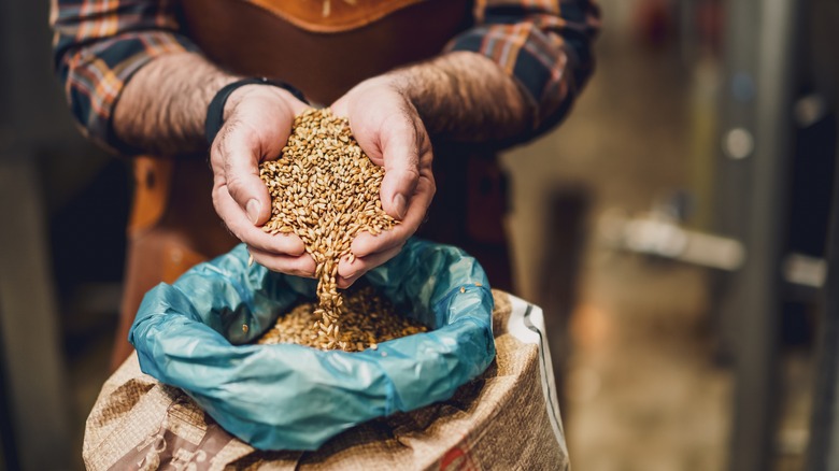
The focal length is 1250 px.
(1) delta depth the black wristband @ (226, 93) vs the blue plastic liner @ (307, 375) (centimetres)?
Solution: Roughly 20.0 centimeters.
(2) If you measured from the camera, would the shirt cuff @ (111, 77) or pixel (289, 175) be closer?
Solution: Pixel (289, 175) is closest.
(3) What distance separates pixel (359, 244) from the camera (centimetres)?
Solution: About 98.1 centimeters from the camera.
(4) How far does the camera sit from pixel (510, 330) (centimetres)?
Solution: Around 105.9 centimeters.
(5) Not the pixel distance, the real one: how far is pixel (289, 175) from pixel (510, 330) (centimetres)?
Solution: Approximately 22.7 centimeters.
(6) Camera distance of pixel (280, 22) (centimetres)?
Solution: 121.7 centimeters.
(7) How much is the distance from the shirt cuff @ (111, 77) to the black wristband @ (226, 93) (centimetres)?
Solution: Straight line: 18.9 centimeters.
